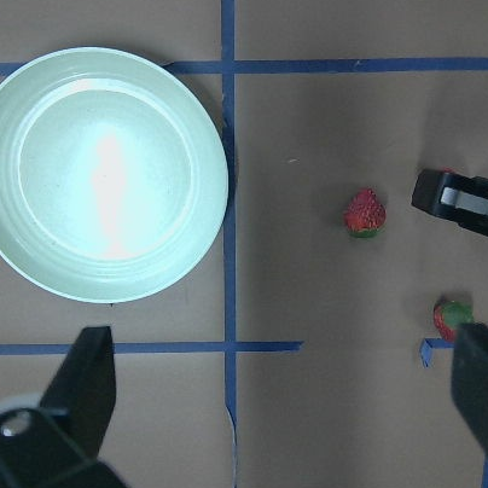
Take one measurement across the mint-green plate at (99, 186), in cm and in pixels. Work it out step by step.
Real size: about 19.6 cm
Edge pixels: (97, 48), (97, 301)
Apparent size = 301 - 48 = 253 px
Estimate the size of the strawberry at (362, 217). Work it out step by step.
Real size: about 3.3 cm
Edge pixels: (349, 231), (379, 201)
Apparent size = sqrt((379 - 349)^2 + (231 - 201)^2) = 42 px
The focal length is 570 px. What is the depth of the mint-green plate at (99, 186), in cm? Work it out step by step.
Depth = focal length * real size / apparent size = 570 * 19.6 / 253 = 44.2 cm
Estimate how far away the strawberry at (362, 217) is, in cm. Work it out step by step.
Depth = focal length * real size / apparent size = 570 * 3.3 / 42 = 44.8 cm
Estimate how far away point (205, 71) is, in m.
0.434
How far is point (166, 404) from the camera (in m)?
0.505
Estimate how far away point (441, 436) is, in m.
0.517
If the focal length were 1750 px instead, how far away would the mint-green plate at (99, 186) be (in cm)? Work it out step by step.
Depth = focal length * real size / apparent size = 1750 * 19.6 / 253 = 135.6 cm
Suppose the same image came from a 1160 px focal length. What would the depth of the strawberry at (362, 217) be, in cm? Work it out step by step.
Depth = focal length * real size / apparent size = 1160 * 3.3 / 42 = 91.1 cm
